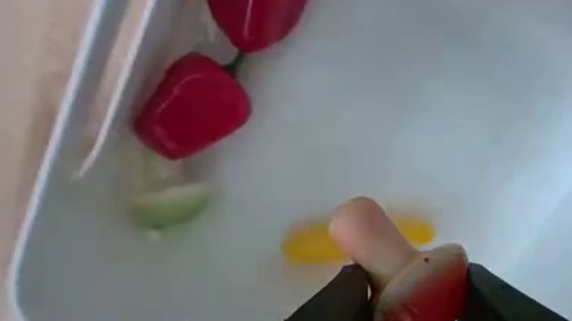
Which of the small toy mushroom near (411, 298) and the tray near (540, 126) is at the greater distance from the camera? My answer is the tray.
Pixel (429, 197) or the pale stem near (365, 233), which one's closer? Closer: the pale stem near (365, 233)
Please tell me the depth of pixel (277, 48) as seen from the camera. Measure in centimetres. I'd say 17.5 centimetres.
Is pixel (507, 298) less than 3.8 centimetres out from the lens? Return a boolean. False
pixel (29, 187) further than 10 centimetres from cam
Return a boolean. True
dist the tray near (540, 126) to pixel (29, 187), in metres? Around 0.207 metres, point to point.
